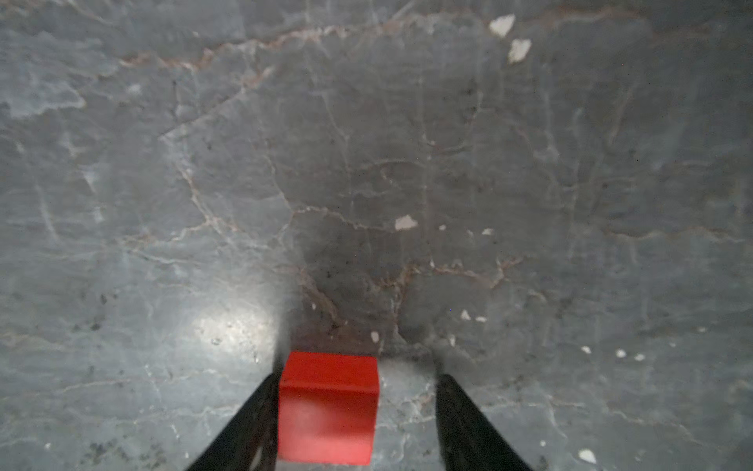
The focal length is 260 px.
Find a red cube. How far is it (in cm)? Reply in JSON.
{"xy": [328, 385], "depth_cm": 8.0}
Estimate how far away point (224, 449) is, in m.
0.06
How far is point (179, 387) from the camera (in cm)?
9.5
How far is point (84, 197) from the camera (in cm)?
7.7
